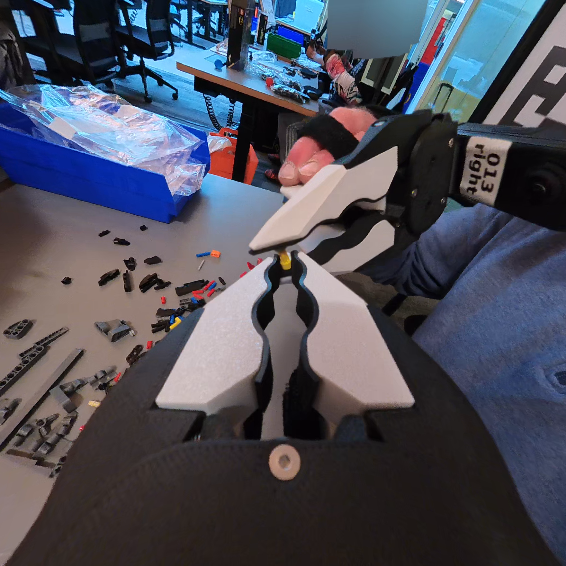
Looking through the camera, the spot at pixel column 328, row 83 is about 78.8 inches away.
In this image, the depth of the blue bin at pixel column 88, row 178 is roughly 16.6 inches.
Comparing how far the spot at pixel column 461, row 550 and the spot at pixel column 429, row 76 are from the camera, the farther is the spot at pixel column 429, row 76.
The extra depth of the spot at pixel column 16, row 153 over the spot at pixel column 482, row 306 is 4.4 inches.
In this photo, of the spot at pixel column 526, row 484 and the spot at pixel column 509, row 91, the more distant one is the spot at pixel column 509, row 91.
